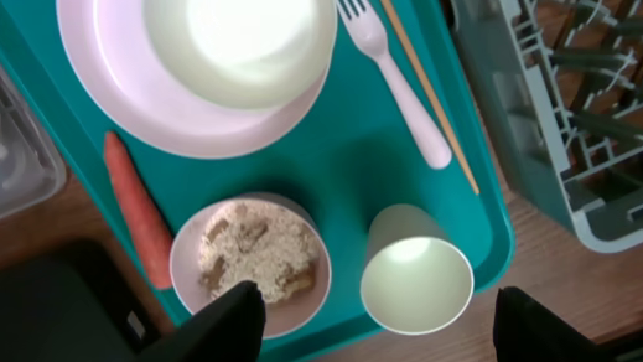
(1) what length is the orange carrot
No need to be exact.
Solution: around 13 centimeters
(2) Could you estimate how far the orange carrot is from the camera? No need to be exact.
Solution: around 31 centimeters
